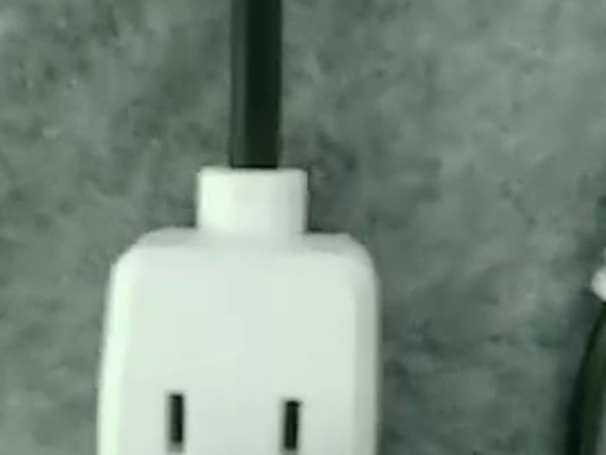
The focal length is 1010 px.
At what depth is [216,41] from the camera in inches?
4.82

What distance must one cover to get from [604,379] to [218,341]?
49 mm

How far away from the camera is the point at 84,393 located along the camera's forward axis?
126mm

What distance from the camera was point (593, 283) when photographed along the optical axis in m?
0.125

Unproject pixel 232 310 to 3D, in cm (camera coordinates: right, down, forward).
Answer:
(-0.7, 0.9, 10.7)

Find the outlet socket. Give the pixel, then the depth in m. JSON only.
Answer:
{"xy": [236, 397], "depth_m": 0.107}

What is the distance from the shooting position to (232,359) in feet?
0.351

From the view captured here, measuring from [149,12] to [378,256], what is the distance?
40mm

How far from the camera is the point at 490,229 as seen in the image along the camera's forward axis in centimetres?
12.4

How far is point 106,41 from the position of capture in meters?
0.122

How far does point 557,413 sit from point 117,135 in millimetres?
64

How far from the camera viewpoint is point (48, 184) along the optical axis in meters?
0.123

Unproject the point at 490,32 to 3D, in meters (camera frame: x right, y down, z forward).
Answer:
(0.021, -0.022, 0.123)

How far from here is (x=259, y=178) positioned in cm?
10.9
